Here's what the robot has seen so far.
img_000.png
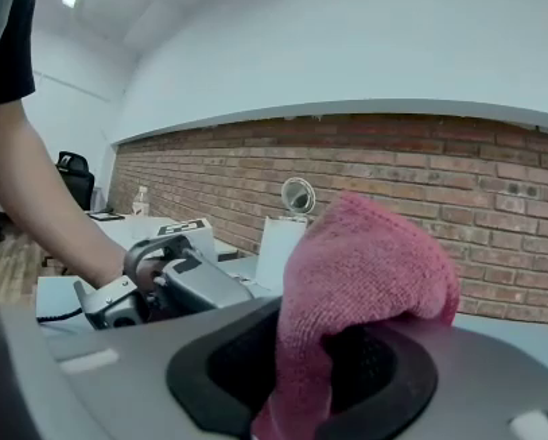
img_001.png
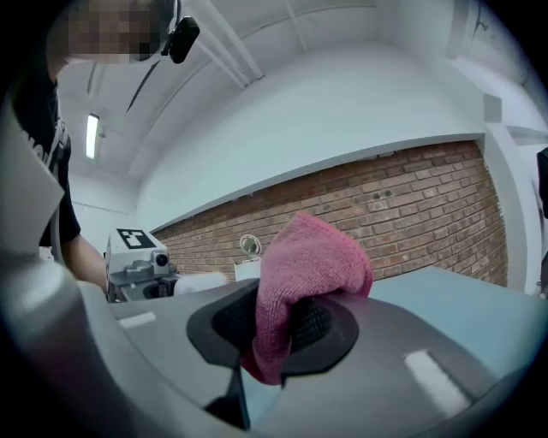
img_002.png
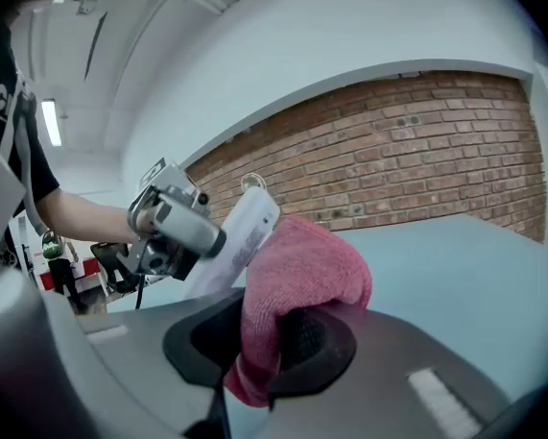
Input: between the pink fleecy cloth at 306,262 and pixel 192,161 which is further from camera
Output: Pixel 192,161 sits farther back.
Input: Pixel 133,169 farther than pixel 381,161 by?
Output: It's 109.3 cm farther away.
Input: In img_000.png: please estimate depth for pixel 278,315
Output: About 9.0 cm.
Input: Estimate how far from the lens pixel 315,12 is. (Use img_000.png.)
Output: Maybe 68.7 cm.
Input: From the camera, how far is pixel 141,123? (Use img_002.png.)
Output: Maybe 129.8 cm.
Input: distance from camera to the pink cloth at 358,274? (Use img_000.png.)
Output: Approximately 7.8 cm.
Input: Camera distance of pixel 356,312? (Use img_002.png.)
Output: 6.6 cm, roughly.
